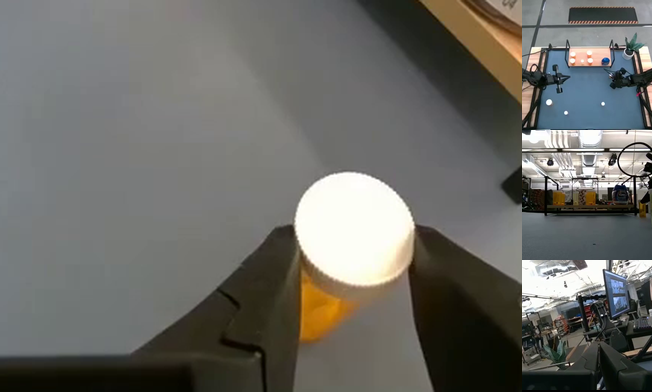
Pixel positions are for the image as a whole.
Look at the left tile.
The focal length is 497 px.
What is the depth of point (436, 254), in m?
0.091
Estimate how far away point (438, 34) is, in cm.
22.9
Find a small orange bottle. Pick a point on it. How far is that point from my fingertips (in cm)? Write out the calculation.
Where the fingertips would meet: at (368, 254), depth: about 10.9 cm
Small orange bottle: at (346, 252), depth: about 9.8 cm
Forward = object depth - fingertip depth = 9.8 - 10.9 = -1.1 cm
Right of the fingertips: about -0.5 cm
Down from the fingertips: about -0.2 cm
Total distance = sqrt(forward^2 + right^2 + down^2) = sqrt((-1.1)^2 + (-0.5)^2 + (-0.2)^2) = 1.2 cm
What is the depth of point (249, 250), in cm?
15.9
